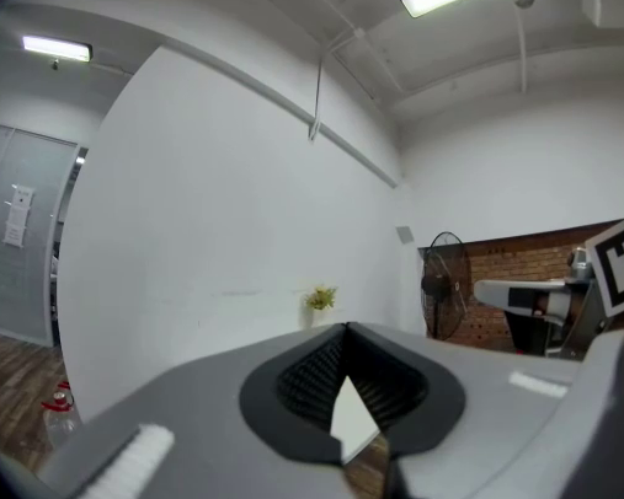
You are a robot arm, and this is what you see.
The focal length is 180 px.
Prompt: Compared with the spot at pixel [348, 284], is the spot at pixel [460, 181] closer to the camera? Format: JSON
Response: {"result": false}

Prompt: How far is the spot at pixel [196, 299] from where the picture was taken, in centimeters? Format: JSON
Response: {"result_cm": 67}

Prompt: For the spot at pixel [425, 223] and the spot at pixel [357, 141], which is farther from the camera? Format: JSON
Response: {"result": "spot at pixel [425, 223]"}

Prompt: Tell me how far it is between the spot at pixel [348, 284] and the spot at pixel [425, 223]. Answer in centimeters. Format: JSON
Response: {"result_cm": 128}

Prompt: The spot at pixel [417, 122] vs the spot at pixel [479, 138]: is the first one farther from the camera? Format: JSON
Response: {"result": true}

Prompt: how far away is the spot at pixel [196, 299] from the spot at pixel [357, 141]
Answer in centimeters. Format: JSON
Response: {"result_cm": 164}

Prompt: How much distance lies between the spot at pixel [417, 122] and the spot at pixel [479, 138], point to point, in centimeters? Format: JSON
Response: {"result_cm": 93}

